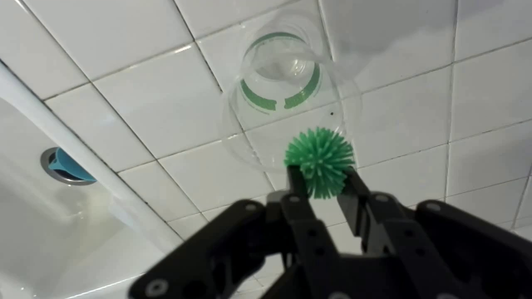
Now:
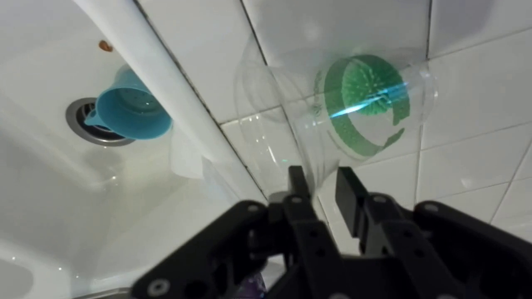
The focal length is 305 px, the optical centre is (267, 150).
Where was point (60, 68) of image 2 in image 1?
[34, 125]
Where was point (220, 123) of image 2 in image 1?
[118, 172]
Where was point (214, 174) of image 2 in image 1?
[122, 208]
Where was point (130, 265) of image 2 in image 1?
[81, 288]
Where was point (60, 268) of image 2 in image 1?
[23, 288]
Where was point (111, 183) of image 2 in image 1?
[77, 216]
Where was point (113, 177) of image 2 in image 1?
[79, 212]
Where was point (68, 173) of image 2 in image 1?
[41, 208]
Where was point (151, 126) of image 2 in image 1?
hidden
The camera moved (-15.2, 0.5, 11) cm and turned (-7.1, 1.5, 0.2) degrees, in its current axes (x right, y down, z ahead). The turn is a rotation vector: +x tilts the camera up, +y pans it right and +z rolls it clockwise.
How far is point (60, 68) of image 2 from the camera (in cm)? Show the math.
Match in image 1: (34, 125)
Lens distortion: small
With the camera's turn undone = (34, 125) rotated by (7.1, -1.5, -0.2) degrees = (17, 86)
Shift in x = 17 - 60 = -43 px
Pixels from centre = 17 - 267 = -250 px
Depth = (focal length · move right - pixels from centre · move ahead) / shift = (305 · (-15.2) - (-250) · 11) / (-43) = (-4636 - (-2750)) / (-43) = -1886 / (-43) = 43.9 cm
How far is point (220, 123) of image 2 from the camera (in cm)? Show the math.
Match in image 1: (118, 172)
Lens distortion: small
With the camera's turn undone = (118, 172) rotated by (7.1, -1.5, -0.2) degrees = (108, 135)
Shift in x = 108 - 220 = -112 px
Pixels from centre = 108 - 267 = -159 px
Depth = (focal length · move right - pixels from centre · move ahead) / shift = (305 · (-15.2) - (-159) · 11) / (-112) = (-4636 - (-1749)) / (-112) = -2887 / (-112) = 25.8 cm
